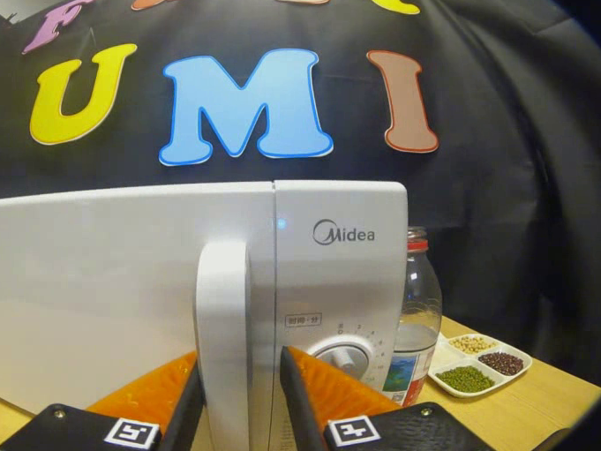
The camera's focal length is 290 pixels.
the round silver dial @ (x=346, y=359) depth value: 5 in
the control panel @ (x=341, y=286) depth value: 6 in
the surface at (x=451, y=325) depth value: 18 in
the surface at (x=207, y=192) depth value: 5 in
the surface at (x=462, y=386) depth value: 10 in
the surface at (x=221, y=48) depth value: 20 in
